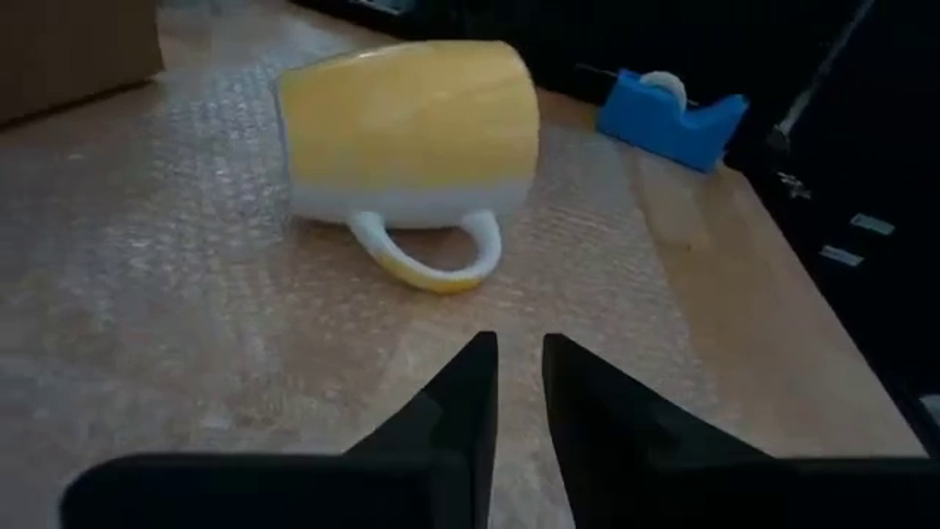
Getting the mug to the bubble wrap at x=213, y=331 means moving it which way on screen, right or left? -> left
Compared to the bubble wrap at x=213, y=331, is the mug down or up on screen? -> up
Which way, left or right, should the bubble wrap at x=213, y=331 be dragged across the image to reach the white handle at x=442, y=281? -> right
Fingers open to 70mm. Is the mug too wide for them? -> yep
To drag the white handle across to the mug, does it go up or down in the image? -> up
